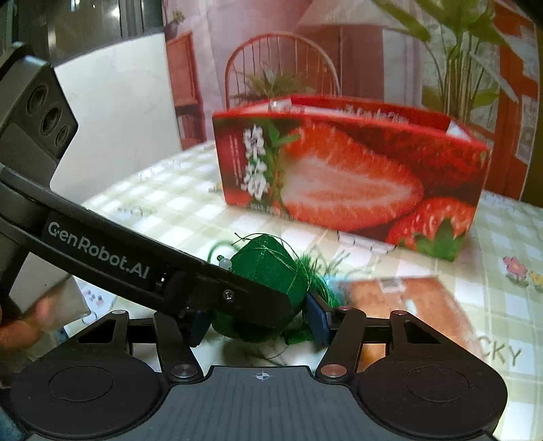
Input: How far away does point 414,280 sit from the point where this was shot?
A. 34.5 centimeters
B. 23.4 centimeters
C. 15.9 centimeters
Output: C
Input: Between point 181,140 and point 269,63, which is at greater depth?
A. point 181,140
B. point 269,63
Output: A
Input: Estimate how far point 414,280 lies from point 237,84 in the physical scene.
A. 244.0 centimeters
B. 430.9 centimeters
C. 138.2 centimeters
D. 78.3 centimeters
Output: D
Input: Looking at this photo, what's the depth of point 269,75?
A. 62.6 centimeters
B. 43.0 centimeters
C. 29.5 centimeters
D. 20.3 centimeters
Output: A
Input: Need depth of point 237,84 from the camera.
A. 71.1 centimeters
B. 39.7 centimeters
Output: A
Input: Please tell me the depth of point 235,137 as seen from the camera.
A. 15.5 centimeters
B. 28.0 centimeters
Output: B
Input: how far away is point 136,184 from the camera in this shot
A. 47.1 centimeters
B. 87.0 centimeters
Output: A
Input: Calculate the distance from point 136,184 to point 181,140.
A. 15.4 centimeters
B. 31.6 centimeters
C. 65.0 centimeters
D. 7.5 centimeters
Output: C
